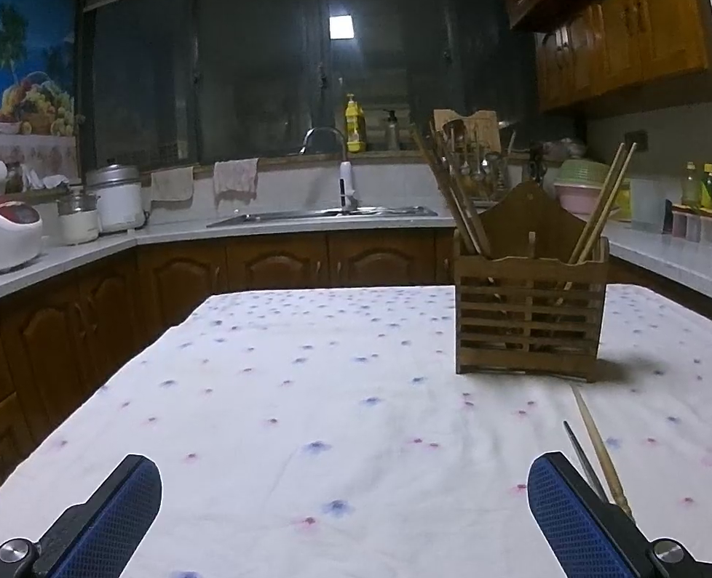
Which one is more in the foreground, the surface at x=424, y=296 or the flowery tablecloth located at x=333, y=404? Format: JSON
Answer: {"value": "flowery tablecloth located at x=333, y=404"}
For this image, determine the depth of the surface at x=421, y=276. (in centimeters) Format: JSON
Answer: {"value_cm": 147.9}
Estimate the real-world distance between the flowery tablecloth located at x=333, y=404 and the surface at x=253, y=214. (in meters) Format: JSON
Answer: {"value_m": 1.734}
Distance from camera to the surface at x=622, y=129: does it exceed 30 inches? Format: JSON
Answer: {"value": true}
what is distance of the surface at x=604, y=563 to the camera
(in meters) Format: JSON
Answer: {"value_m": 0.063}
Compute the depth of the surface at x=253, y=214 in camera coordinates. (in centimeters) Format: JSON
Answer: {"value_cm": 198.9}
